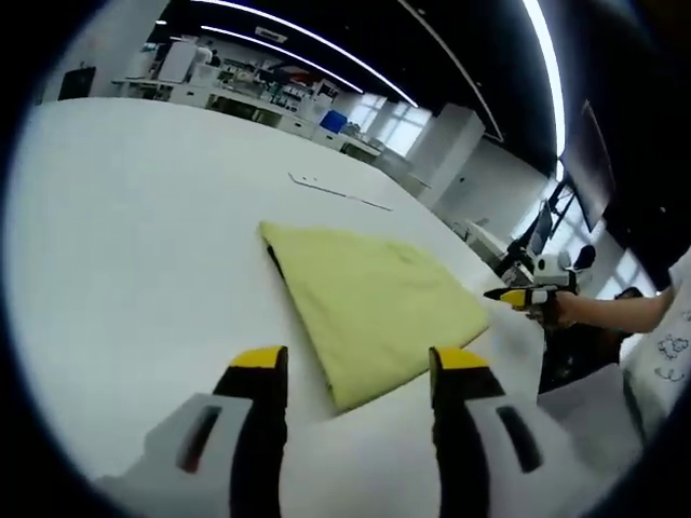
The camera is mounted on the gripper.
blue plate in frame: No.
